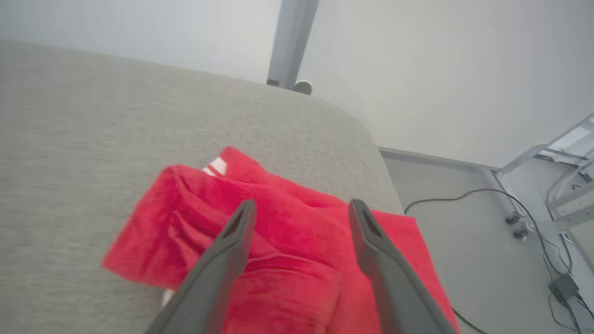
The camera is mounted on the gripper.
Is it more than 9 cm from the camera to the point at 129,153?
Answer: yes
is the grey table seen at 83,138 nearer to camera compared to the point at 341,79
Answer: yes
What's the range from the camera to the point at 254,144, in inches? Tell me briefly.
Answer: The estimated depth of the point at 254,144 from the camera is 10.5 in.
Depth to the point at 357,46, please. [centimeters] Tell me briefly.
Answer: From where the picture was taken, the point at 357,46 is about 54.8 cm away.
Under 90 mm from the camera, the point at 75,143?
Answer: no
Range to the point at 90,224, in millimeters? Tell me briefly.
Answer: From the lens, the point at 90,224 is about 163 mm away.
